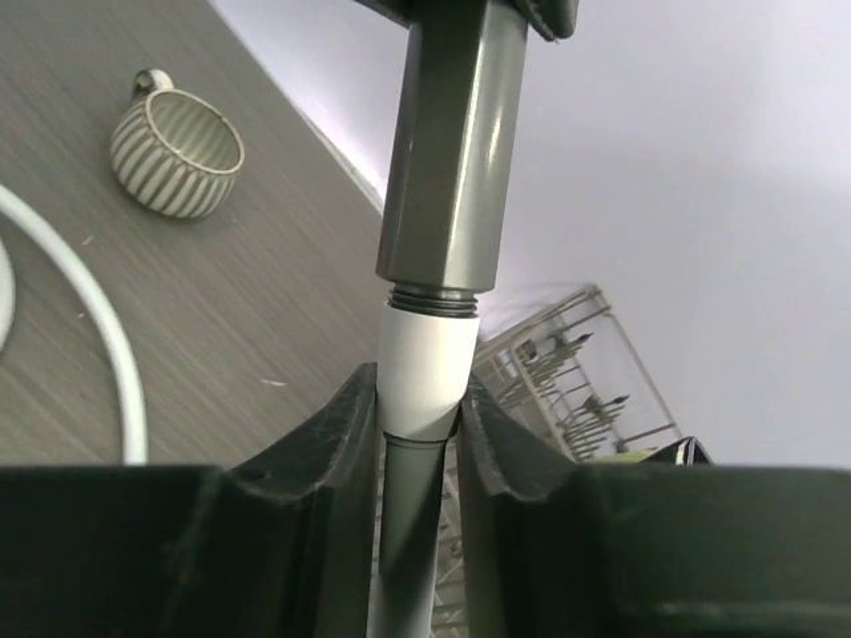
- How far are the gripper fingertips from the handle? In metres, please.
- Straight-line range from the fingertips to the handle: 0.447 m.
